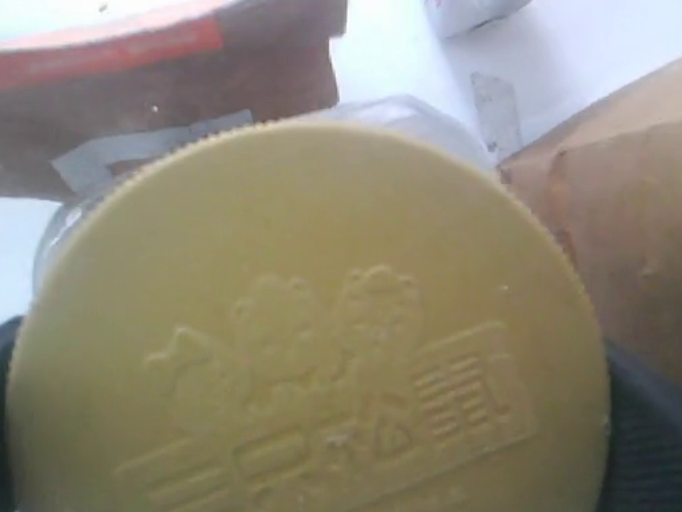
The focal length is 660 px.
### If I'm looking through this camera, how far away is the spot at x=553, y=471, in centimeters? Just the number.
8.4

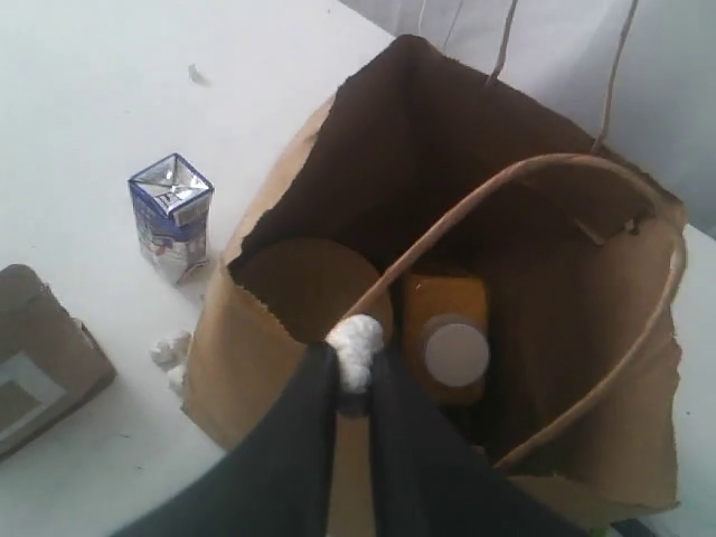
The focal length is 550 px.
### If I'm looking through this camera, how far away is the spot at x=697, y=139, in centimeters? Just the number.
60.7

